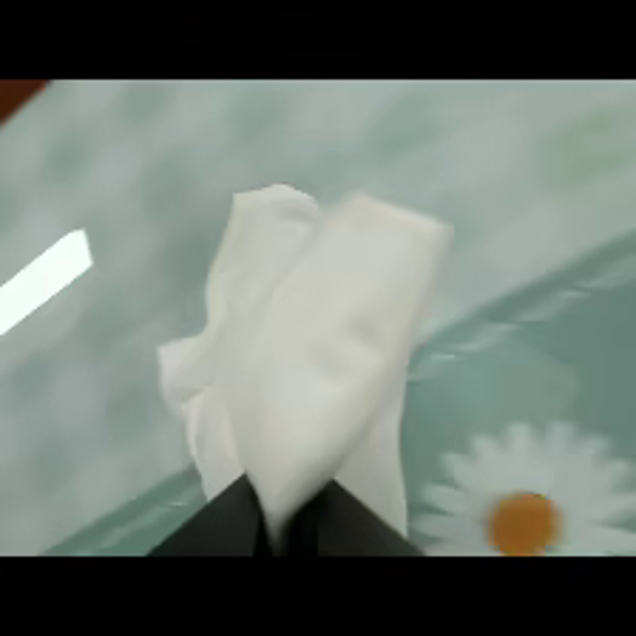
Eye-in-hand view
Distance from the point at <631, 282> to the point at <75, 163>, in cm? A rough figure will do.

43 cm

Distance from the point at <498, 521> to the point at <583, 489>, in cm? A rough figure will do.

5 cm

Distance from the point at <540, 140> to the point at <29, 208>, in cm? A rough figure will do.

41 cm

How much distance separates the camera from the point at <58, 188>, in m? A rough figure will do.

0.55 m

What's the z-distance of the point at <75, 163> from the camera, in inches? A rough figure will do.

22 in

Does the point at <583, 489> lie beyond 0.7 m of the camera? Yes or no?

no

